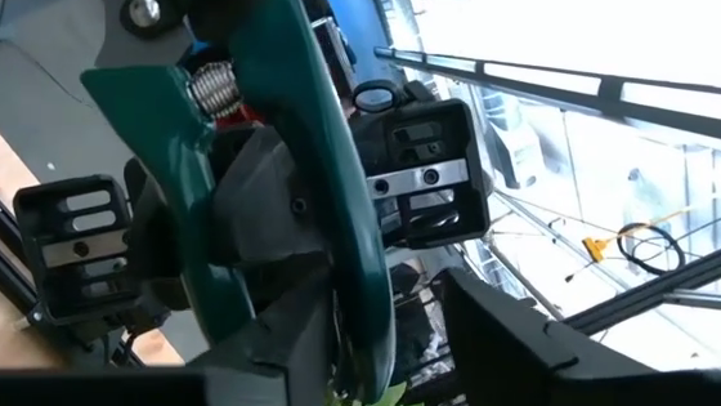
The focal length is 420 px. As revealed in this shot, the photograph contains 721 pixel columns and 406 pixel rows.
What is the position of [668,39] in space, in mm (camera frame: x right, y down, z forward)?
(1372, -727, 1884)

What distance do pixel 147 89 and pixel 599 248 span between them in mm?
1969

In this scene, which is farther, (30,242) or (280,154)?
(30,242)

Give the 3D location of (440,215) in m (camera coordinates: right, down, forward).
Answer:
(0.034, 0.006, 0.177)

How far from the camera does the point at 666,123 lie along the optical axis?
4.659ft

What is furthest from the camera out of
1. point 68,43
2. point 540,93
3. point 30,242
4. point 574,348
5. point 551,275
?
point 551,275

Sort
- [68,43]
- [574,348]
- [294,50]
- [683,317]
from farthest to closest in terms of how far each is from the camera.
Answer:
[683,317] → [68,43] → [294,50] → [574,348]

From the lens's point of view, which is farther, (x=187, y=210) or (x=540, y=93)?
(x=540, y=93)

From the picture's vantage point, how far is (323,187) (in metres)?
0.091

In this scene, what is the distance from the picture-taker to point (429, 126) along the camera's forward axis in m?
0.177

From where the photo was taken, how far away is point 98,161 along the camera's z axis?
237.4 cm

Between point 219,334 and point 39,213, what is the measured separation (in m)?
0.122

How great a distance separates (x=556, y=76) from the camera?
6.778 ft

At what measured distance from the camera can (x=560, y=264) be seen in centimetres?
370.1

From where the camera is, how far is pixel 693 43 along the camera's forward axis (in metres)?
1.782

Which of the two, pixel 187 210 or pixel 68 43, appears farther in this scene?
pixel 68 43

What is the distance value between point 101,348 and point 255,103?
62.6cm

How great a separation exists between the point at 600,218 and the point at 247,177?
3.730m

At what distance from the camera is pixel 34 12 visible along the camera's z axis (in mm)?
1778

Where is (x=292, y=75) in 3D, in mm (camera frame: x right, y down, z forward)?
(-14, -26, 85)

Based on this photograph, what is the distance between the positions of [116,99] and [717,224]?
3.133m

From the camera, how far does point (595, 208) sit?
3.336 metres

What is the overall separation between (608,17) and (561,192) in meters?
1.778
